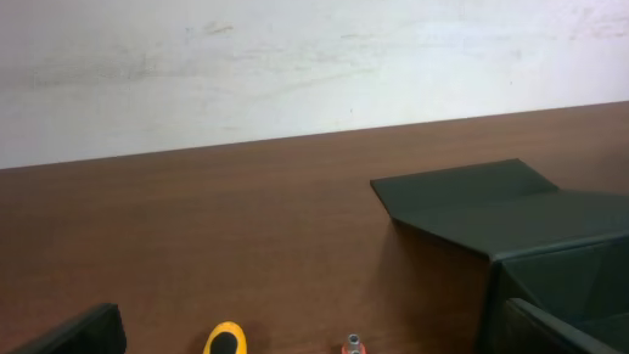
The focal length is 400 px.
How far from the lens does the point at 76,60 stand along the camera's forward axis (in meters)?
0.526

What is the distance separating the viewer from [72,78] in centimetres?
53.5

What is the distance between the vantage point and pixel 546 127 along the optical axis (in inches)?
23.83

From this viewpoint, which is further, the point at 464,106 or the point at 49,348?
the point at 464,106

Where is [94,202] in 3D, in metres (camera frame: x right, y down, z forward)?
(-0.270, 0.031, 0.480)

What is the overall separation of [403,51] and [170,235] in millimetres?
414

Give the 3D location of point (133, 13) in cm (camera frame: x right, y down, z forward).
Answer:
(-23.6, -21.2, 51.1)

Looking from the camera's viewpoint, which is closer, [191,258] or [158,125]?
[191,258]

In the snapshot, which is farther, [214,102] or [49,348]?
[214,102]

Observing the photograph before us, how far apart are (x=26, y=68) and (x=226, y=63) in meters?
0.264

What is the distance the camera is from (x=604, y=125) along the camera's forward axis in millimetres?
598

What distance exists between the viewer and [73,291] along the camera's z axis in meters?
0.349

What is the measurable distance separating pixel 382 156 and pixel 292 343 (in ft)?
1.049

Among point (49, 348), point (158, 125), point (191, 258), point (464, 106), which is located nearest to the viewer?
point (49, 348)

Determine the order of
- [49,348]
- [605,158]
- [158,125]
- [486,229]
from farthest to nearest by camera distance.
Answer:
[158,125], [605,158], [486,229], [49,348]

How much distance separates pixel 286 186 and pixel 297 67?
0.629 feet

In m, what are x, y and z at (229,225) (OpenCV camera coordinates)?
(-0.092, 0.052, 0.425)

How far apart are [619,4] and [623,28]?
0.041m

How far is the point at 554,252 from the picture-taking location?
249 mm

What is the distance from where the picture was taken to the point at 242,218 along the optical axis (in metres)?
0.435

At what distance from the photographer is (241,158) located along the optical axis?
0.564m

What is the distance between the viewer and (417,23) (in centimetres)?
57.1

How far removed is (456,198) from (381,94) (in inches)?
9.22
